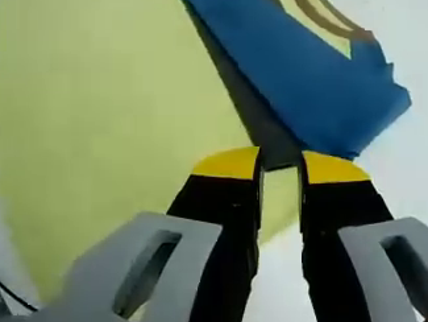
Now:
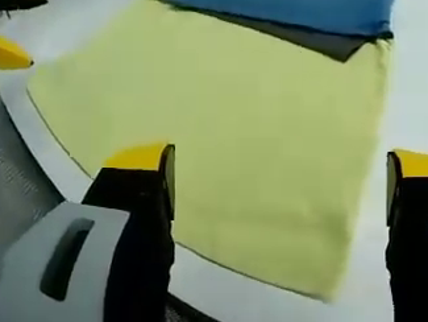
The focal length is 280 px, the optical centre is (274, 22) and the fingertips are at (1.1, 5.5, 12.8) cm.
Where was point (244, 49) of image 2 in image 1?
[186, 80]
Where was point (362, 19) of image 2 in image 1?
[331, 133]
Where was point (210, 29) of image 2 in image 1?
[176, 32]
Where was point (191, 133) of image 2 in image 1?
[78, 127]
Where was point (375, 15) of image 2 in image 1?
[351, 135]
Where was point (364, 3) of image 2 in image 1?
[350, 115]
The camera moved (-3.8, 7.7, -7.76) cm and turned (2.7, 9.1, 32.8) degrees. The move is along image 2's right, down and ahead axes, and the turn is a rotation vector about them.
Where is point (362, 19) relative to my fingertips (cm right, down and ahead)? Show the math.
In image 1: (331, 133)
Lens distortion: noticeable, but triangulation still works here
With the camera's turn undone = (331, 133) rotated by (-2.7, -9.1, -32.8) degrees = (342, 108)
Shift in y = 108 − 19 = 89 px
Pixels from centre = 108 − 22 = 86 px
Depth = (focal length × move down − pixels from centre × move ahead) / shift = (280 × 7.7 − 86 × (-7.76)) / 89 = (2156 − (-667.36)) / 89 = 2823.36 / 89 = 31.7 cm
Right of the camera ≈ 10.3 cm
Down from the camera ≈ -0.4 cm
From the fingertips = (right, down, depth) − fingertips = (10.3, -0.4, 31.7) − (1.1, 5.5, 12.8) = (9.2, -5.9, 18.9) cm
Between the fingers? no
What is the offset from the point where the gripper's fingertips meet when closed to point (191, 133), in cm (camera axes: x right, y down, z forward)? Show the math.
In image 1: (78, 127)
Lens distortion: too large to triangulate
Depth by eye ≈ 20.0 cm
Right of the camera ≈ -6.5 cm
Down from the camera ≈ 8.7 cm
From the fingertips = (right, down, depth) − fingertips = (-6.5, 8.7, 20.0) − (1.1, 5.5, 12.8) = (-7.6, 3.2, 7.2) cm
Between the fingers? no
